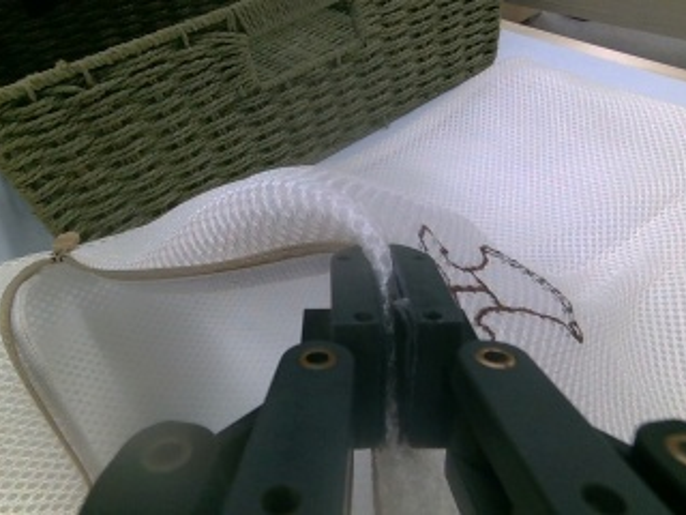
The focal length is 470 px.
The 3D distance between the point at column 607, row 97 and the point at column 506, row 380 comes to 35.8cm.
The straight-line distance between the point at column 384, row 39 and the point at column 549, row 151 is 13.9cm.
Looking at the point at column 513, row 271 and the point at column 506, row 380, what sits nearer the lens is the point at column 506, row 380.
